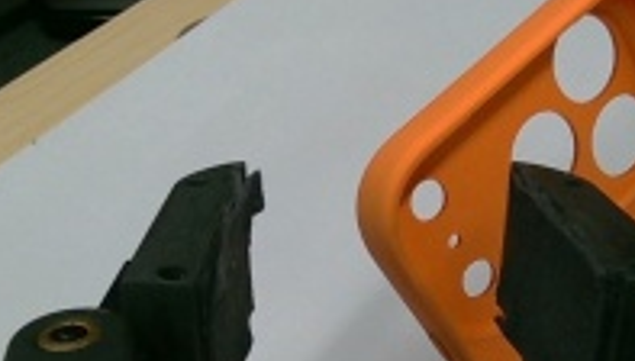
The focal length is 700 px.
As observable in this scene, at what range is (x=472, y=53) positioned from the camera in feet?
1.338

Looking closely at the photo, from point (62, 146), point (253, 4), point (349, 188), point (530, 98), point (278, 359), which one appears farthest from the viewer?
point (253, 4)

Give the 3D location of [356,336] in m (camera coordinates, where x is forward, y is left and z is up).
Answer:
(0.287, -0.016, -0.065)

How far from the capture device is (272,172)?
36.2cm

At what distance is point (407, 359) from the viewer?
0.277m

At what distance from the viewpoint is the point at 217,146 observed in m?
0.382

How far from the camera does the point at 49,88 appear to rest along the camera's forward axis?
0.474m

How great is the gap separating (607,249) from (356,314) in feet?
0.731

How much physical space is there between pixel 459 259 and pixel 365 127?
26.1 cm

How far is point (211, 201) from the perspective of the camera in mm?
97

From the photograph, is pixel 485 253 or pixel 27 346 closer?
pixel 27 346

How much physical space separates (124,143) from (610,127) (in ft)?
0.850

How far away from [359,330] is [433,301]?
6.82 inches

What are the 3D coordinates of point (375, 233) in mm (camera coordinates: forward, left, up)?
(100, -8, -8)

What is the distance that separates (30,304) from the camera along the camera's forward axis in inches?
12.71

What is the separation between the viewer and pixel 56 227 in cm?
35.6

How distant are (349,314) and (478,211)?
0.187 m

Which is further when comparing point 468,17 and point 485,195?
point 468,17

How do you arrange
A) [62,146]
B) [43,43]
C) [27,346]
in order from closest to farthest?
[27,346], [62,146], [43,43]

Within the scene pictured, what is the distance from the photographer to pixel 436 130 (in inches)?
3.91

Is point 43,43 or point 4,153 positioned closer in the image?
point 4,153

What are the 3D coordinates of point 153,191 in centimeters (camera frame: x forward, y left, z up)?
(36.4, 8.5, -0.6)

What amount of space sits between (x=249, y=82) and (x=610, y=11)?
1.001 feet
